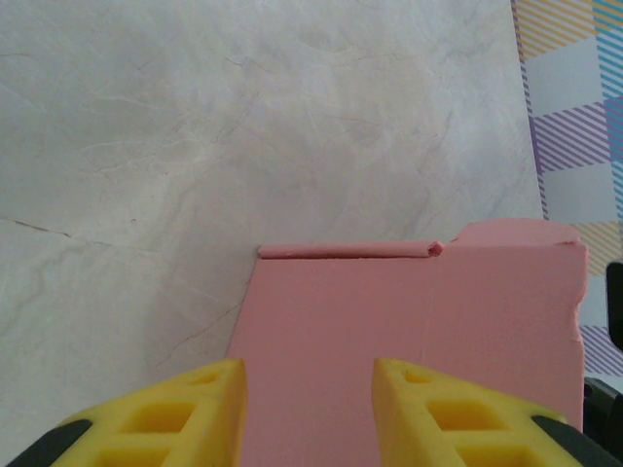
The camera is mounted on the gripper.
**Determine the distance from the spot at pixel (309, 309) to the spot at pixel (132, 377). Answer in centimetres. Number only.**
7.8

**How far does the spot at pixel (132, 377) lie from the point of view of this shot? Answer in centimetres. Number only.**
15.5

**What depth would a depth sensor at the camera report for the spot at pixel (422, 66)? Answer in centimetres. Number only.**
33.1

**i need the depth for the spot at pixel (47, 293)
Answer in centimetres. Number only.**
13.6

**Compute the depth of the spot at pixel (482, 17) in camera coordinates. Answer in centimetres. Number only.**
43.2

